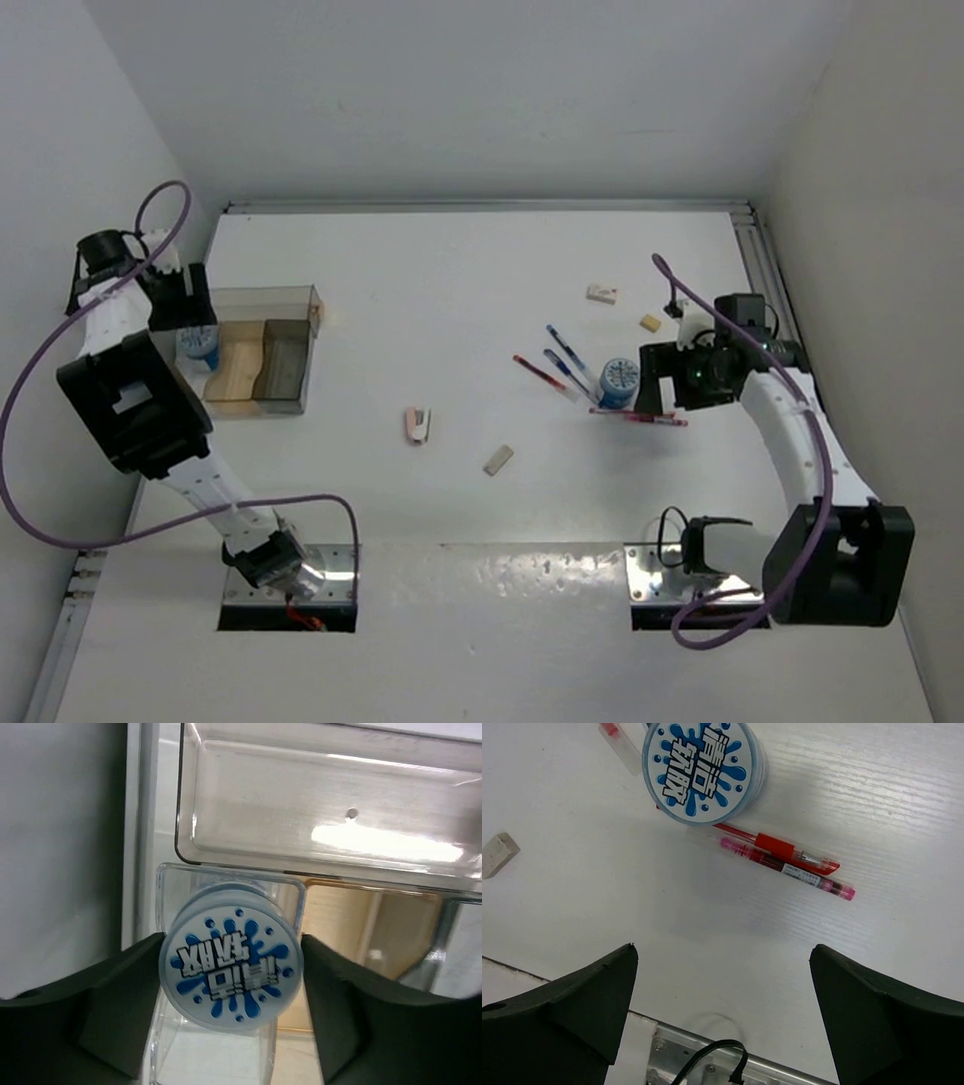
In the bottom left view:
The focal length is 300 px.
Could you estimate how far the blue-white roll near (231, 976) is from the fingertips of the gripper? approximately 0.022 m
